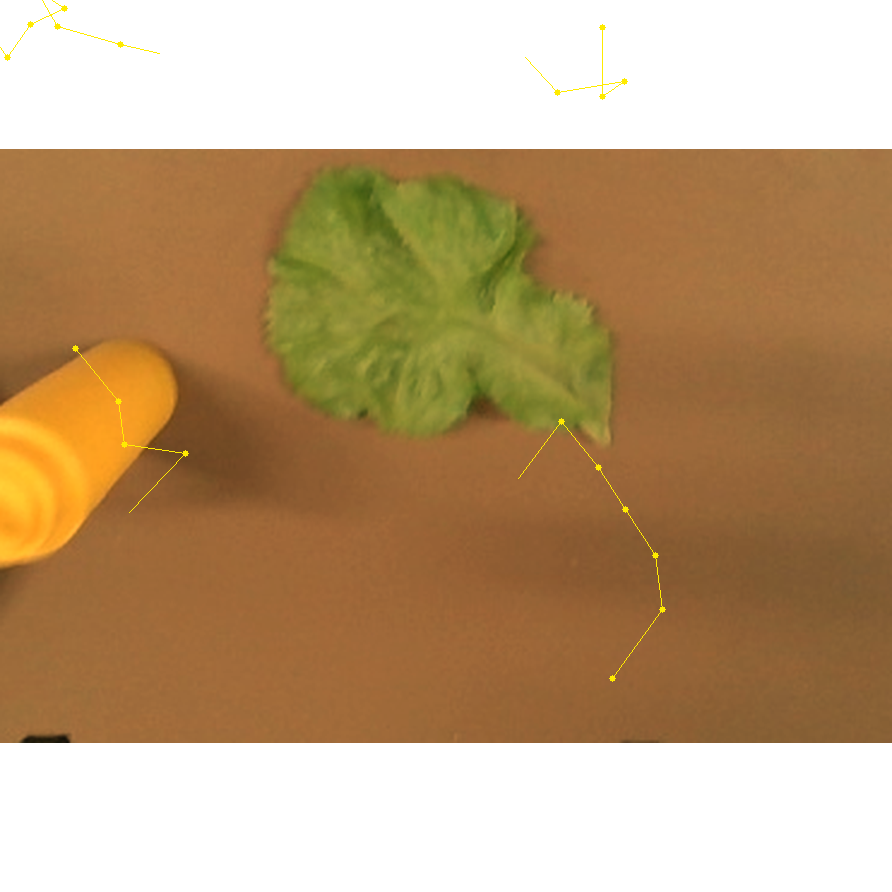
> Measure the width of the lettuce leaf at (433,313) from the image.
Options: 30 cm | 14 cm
14 cm
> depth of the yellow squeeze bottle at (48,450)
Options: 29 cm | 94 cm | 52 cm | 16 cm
29 cm
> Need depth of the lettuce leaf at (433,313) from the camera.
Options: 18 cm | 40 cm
40 cm
